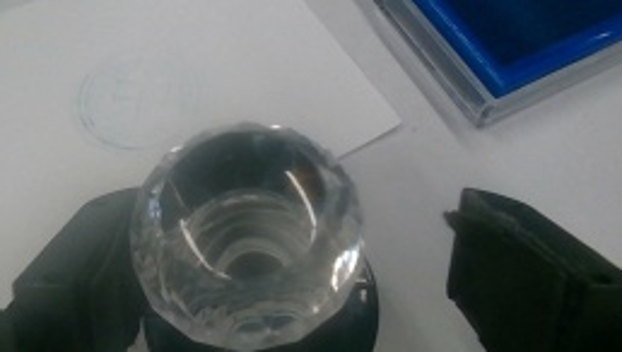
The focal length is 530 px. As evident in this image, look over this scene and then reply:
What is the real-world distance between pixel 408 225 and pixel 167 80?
0.088 m

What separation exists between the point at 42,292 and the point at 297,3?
0.148 m

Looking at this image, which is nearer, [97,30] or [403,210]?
[403,210]

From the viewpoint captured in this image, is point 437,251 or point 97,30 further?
point 97,30

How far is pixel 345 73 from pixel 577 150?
7.4 centimetres

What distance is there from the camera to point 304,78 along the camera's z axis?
17.2 cm

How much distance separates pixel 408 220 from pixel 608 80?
0.087m

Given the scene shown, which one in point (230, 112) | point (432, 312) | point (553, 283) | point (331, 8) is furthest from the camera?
point (331, 8)

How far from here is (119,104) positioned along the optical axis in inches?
6.35

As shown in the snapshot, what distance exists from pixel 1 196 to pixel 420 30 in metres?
0.139

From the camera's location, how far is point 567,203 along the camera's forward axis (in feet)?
0.523

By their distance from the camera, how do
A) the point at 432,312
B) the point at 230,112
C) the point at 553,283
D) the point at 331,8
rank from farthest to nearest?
the point at 331,8 > the point at 230,112 > the point at 432,312 > the point at 553,283

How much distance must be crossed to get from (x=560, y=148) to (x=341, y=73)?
0.071 m

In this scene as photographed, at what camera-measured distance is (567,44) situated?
0.551 feet

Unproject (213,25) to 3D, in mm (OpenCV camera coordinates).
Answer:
(-34, -51, 180)

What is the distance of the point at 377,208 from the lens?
0.153 meters

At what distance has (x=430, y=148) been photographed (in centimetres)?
16.4

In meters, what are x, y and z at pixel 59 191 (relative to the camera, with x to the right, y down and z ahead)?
(-0.073, 0.004, 0.146)

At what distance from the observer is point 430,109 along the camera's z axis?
0.171 metres

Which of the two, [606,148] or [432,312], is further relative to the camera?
[606,148]

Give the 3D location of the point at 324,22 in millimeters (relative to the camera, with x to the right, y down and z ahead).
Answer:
(4, -52, 184)

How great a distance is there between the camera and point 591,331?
0.072 meters

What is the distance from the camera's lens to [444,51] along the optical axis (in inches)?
6.65
